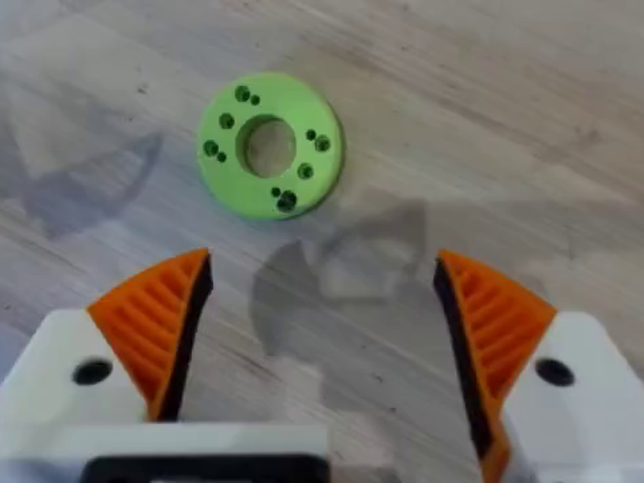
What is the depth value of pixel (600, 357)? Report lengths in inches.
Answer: Roughly 4.9 in.
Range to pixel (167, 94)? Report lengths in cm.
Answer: Roughly 31.8 cm.
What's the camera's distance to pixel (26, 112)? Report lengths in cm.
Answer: Roughly 33.3 cm.
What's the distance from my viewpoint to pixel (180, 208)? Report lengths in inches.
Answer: Roughly 12.7 in.
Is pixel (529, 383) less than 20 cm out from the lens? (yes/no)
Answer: Yes.
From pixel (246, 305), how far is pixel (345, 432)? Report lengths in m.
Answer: Roughly 0.105 m.
